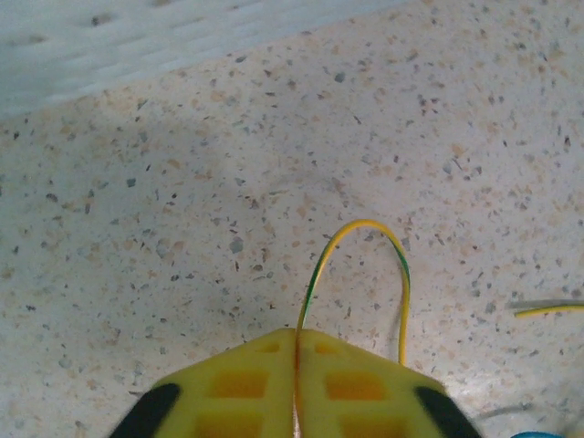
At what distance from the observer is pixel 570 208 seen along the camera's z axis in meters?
0.115

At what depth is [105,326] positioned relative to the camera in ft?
0.372

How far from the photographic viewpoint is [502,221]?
11.5 cm

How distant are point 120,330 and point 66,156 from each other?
5.8 centimetres

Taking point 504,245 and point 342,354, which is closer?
point 342,354

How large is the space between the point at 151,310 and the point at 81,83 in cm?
7.4

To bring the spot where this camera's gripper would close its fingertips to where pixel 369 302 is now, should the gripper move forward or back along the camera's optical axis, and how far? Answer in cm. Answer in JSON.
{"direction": "forward", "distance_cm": 2.2}

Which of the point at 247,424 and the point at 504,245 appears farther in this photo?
the point at 504,245

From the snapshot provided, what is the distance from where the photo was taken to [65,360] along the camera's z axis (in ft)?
0.373

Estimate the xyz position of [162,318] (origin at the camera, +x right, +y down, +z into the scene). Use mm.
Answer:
(-42, 32, 114)

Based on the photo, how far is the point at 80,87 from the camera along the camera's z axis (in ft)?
0.359

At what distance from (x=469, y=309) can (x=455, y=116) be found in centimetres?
6.3

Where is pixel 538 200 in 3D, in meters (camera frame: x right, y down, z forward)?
(0.081, -0.006, 0.115)

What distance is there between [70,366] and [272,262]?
7.4 centimetres

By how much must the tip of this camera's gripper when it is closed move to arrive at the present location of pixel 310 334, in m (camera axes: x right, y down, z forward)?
(0.003, -0.006, -0.008)

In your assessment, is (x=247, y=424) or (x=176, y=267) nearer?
(x=247, y=424)

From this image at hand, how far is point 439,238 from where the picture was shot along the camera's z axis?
0.376 ft

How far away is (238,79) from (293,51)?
19 millimetres

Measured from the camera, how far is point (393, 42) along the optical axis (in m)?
0.112

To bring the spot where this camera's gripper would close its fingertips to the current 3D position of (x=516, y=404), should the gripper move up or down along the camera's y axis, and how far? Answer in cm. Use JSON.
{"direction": "down", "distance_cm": 2.8}

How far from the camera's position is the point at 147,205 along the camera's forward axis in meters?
0.113

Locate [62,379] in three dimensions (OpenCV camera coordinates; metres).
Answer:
(-0.074, 0.052, 0.114)

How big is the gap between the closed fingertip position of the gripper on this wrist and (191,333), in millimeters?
40

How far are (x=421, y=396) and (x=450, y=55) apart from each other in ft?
0.335

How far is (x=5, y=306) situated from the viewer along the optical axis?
113 mm
